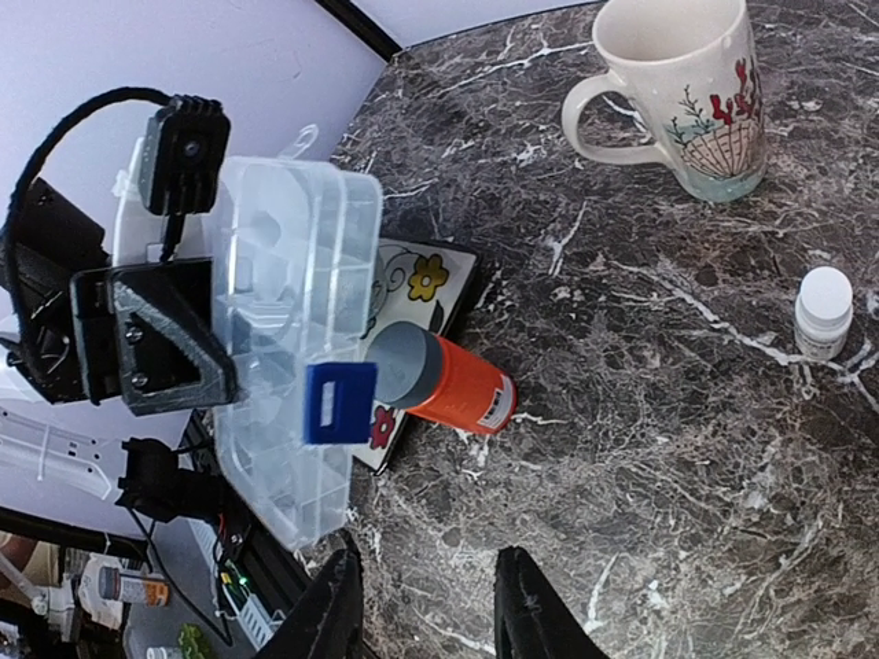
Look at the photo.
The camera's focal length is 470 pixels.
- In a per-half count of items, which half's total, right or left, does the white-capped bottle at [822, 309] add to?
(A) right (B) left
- (A) right
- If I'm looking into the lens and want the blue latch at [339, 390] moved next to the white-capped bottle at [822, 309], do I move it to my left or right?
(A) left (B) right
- (A) left
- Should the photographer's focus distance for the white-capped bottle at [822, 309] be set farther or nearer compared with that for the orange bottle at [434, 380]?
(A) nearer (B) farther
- (A) nearer
